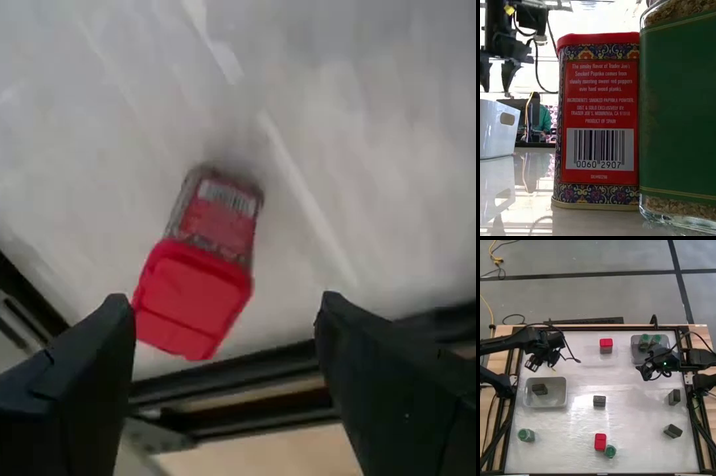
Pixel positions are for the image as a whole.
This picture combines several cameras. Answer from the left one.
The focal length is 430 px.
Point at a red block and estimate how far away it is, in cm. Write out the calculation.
Location: (201, 265)
Edges: (155, 244), (252, 288)
Apparent span = √((252 - 155)² + (288 - 244)²) = 107 px
Actual span ≈ 4.2 cm
Depth = focal length × actual span / apparent span = 430 × 4.2 / 107 = 16.9 cm
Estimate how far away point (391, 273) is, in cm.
25.3
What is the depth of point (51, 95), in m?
0.233
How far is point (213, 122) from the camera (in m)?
0.223
